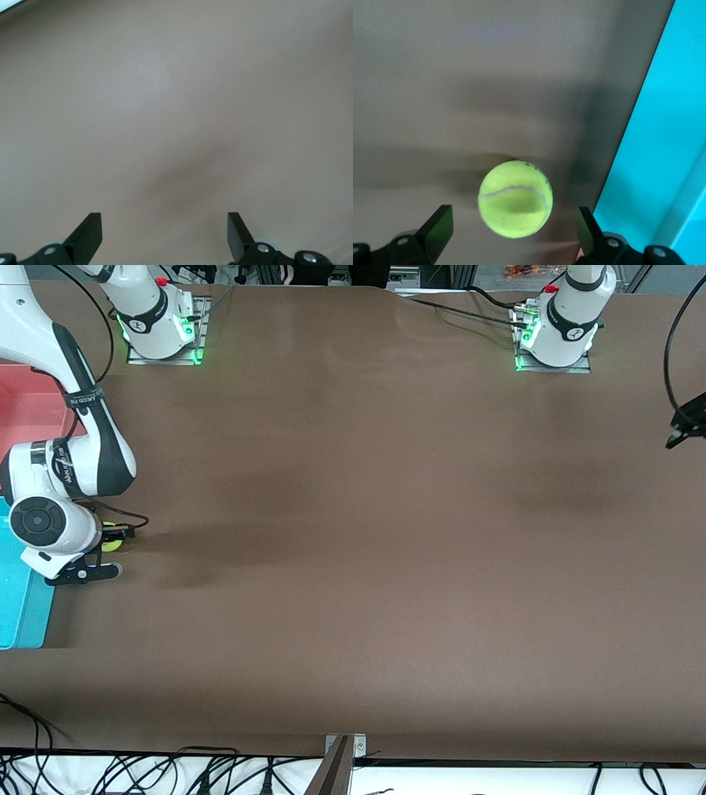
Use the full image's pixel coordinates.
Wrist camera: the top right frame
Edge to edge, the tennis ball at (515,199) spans 2.6 in.
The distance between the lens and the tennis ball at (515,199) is 6.7 in.
